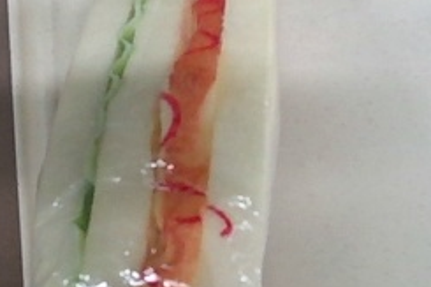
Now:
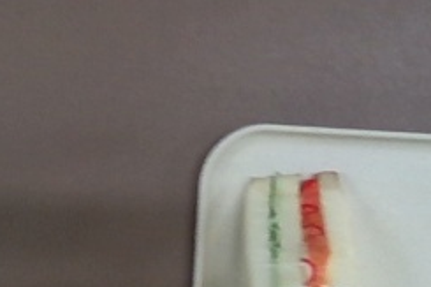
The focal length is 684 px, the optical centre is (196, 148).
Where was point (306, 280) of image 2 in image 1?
[158, 138]
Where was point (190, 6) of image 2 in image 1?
out of view
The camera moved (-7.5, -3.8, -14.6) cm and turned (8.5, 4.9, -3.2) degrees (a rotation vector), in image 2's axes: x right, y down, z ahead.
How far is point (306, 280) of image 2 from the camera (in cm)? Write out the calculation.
Same point in image 1: (158, 138)
Lens distortion: small
With the camera's turn undone = (158, 138) rotated by (-8.5, -4.9, 3.2) degrees = (96, 237)
Disparity in x = 96 - 306 = -210 px
Pixels from centre = 96 - 196 = -100 px
Depth = (focal length × move right - pixels from centre × move ahead) / disparity = (684 × (-7.5) - (-100) × (-14.6)) / (-210) = (-5130 - 1460) / (-210) = -6590 / (-210) = 31.4 cm
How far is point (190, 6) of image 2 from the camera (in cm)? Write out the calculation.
Same point in image 1: out of view, so can't triangulate
Depth by eye ≈ 36.3 cm
